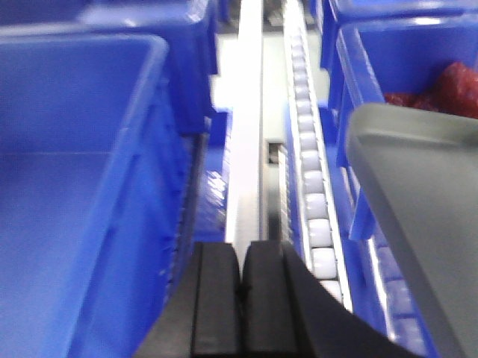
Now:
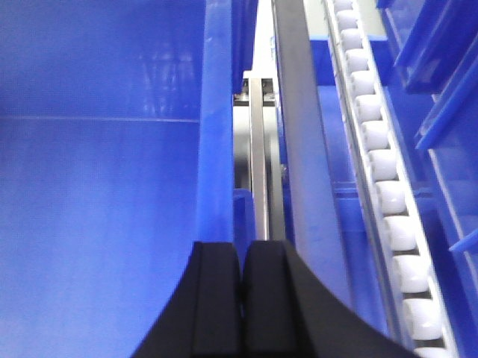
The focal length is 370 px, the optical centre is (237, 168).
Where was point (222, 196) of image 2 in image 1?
[129, 172]
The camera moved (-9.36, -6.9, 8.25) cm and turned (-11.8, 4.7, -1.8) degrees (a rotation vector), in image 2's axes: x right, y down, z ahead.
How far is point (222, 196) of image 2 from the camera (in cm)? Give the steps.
In image 1: (129, 172)
Lens distortion: small
Corrected for the turn = (129, 172) rotated by (11.8, -4.7, 1.8) degrees = (94, 90)
Parallax in x = 94 - 222 = -128 px
Pixels from centre = 94 - 237 = -143 px
Depth = (focal length * move right - pixels from centre * move ahead) / parallax = (370 * (-9.36) - (-143) * 8.25) / (-128) = (-3463.2 - (-1179.75)) / (-128) = -2283.45 / (-128) = 17.8 cm
